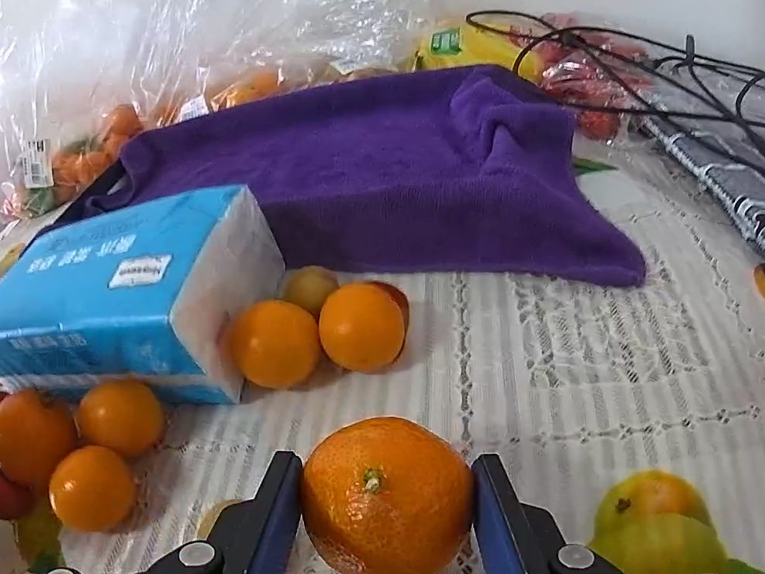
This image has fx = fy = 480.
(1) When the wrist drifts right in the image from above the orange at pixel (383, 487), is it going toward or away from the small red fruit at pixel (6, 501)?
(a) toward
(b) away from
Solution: b
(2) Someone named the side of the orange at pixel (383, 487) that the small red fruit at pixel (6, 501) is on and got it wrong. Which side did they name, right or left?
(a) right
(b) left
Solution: a
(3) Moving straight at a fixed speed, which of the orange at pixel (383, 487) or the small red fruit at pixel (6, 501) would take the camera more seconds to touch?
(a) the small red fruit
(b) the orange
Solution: a
